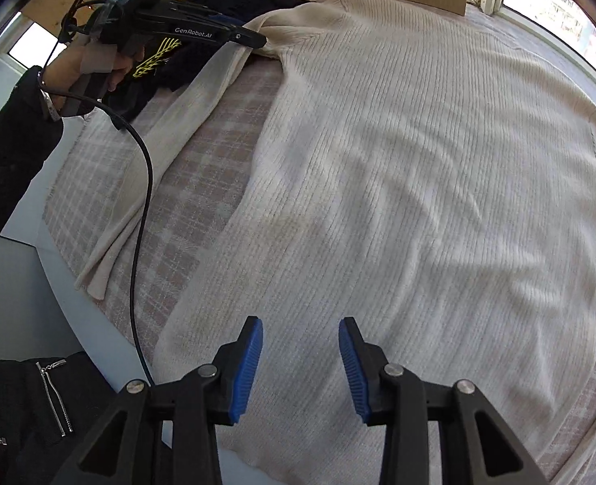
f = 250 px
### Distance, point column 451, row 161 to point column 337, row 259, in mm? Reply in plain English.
The distance separating point column 451, row 161 and point column 337, row 259 is roughly 125 millimeters.

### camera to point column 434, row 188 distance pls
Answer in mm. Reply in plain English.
From the viewpoint of this photo, point column 434, row 188 is 168 millimeters away.

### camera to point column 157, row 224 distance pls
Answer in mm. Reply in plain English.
Along the camera's viewing axis, point column 157, row 224 is 235 millimeters out.

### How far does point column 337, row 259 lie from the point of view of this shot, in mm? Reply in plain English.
From where the picture was taken, point column 337, row 259 is about 173 millimeters away.

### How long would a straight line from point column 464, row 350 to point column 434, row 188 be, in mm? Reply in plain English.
The Euclidean distance from point column 464, row 350 to point column 434, row 188 measures 122 millimeters.

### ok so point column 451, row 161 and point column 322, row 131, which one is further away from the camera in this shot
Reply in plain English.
As for point column 451, row 161 and point column 322, row 131, the farther away is point column 322, row 131.

